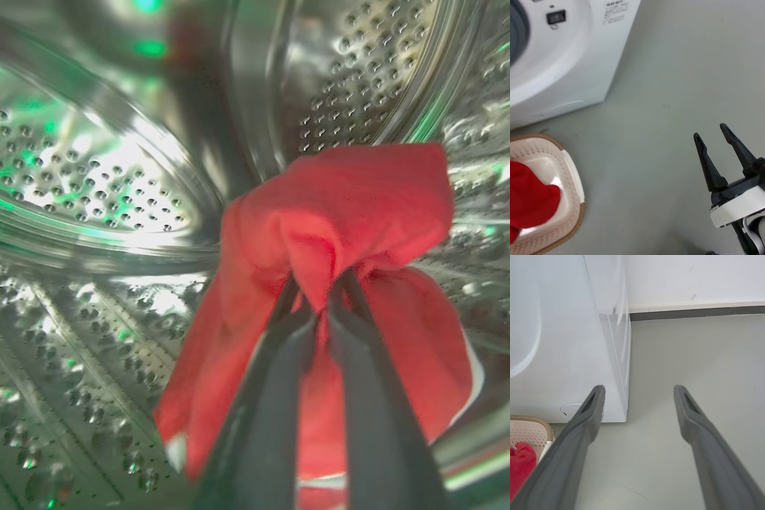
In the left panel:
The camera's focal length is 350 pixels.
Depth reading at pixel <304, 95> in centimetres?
around 33.4 cm

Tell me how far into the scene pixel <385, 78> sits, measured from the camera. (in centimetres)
around 32.1 cm

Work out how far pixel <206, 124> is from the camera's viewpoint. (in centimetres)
around 34.4 cm

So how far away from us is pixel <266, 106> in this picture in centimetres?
around 33.9 cm

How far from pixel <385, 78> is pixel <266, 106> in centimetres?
around 12.0 cm

